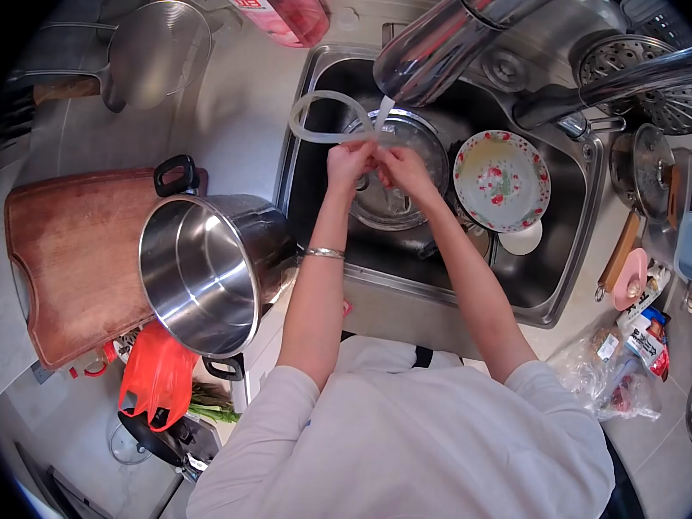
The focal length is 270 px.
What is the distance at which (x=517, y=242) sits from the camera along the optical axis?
0.514 metres

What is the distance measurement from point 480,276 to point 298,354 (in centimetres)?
25.9

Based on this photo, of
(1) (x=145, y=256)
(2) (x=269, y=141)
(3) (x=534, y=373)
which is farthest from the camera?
(2) (x=269, y=141)

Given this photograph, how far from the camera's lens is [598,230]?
33.5 cm

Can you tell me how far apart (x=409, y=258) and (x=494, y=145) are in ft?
1.261

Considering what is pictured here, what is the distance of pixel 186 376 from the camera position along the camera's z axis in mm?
460

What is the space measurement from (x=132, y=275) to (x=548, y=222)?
2.753 feet

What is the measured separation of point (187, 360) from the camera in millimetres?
481

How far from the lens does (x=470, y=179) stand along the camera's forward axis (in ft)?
1.452

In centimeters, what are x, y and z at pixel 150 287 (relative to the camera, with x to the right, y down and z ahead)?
(-31.8, 4.1, 34.3)

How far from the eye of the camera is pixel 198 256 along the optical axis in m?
0.456

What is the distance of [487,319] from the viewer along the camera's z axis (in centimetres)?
31.5

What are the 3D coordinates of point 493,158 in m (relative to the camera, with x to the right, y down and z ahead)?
(0.278, -0.198, 0.426)

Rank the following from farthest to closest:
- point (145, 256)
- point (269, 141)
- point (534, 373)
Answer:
1. point (269, 141)
2. point (145, 256)
3. point (534, 373)

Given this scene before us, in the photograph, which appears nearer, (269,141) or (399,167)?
(399,167)

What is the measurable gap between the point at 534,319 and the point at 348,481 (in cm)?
47.5

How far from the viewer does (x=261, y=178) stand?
0.429 m

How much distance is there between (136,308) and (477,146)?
0.683 meters

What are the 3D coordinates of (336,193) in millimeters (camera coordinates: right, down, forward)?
(-14, -92, 365)

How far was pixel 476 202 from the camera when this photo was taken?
0.440 metres

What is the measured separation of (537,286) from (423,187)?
1.134ft
